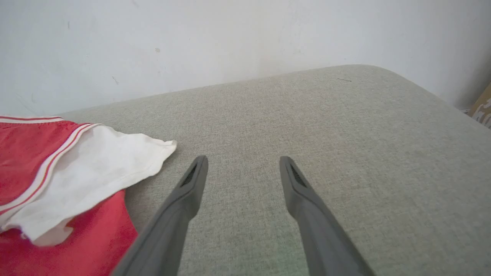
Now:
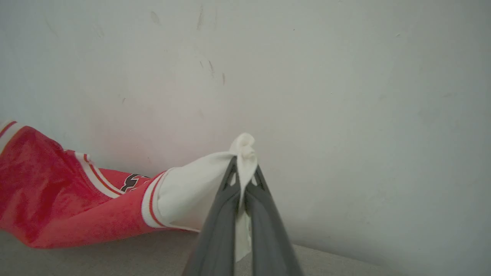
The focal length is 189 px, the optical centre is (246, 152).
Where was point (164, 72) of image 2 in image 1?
out of view
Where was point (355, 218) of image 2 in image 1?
[271, 64]
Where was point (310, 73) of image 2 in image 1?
out of view
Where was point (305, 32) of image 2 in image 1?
out of view
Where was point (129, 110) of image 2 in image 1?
[60, 32]
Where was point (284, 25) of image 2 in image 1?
out of view
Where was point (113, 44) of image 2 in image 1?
out of view
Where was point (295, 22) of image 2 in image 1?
out of view
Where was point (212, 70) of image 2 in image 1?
out of view
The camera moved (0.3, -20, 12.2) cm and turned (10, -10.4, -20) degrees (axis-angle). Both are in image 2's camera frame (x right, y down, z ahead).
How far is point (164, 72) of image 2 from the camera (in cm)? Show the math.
Same point in image 1: out of view, so can't triangulate
Depth ~ 28.5 cm
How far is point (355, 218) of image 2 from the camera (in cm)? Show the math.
Same point in image 1: (271, 64)
Lens distortion: small
Corrected for the turn = (271, 64) rotated by (-10, 10.4, 20) degrees = (327, 117)
Disparity in y = 117 - 218 = -101 px
Pixels from centre = 117 - 152 = -35 px
Depth = (focal length * move down - pixels from centre * move ahead) / disparity = (189 * (-20) - (-35) * 12.2) / (-101) = (-3780 - (-427)) / (-101) = -3353 / (-101) = 33.2 cm
